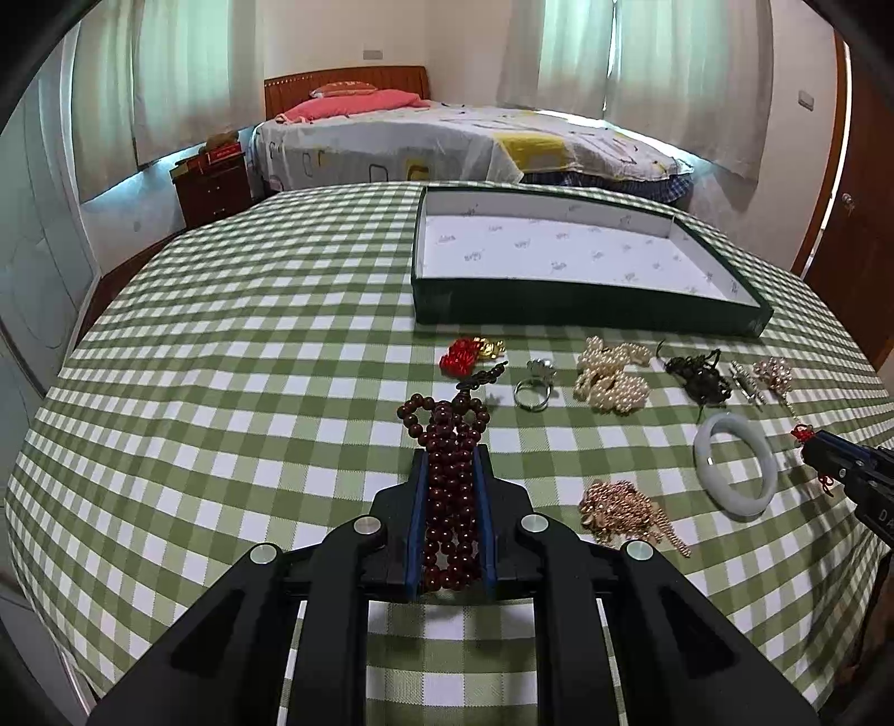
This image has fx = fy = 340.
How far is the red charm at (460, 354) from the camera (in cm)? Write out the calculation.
Actual size ≈ 2.4 cm
Edge pixels: (451, 376), (467, 338)
Size in the image = √((467 - 451)² + (376 - 338)²) = 41 px
Distance = focal length · actual size / size in the image = 340 · 2.4 / 41 = 19.9 cm
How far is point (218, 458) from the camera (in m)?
0.146
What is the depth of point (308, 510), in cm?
13.4
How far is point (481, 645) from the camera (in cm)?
9.7
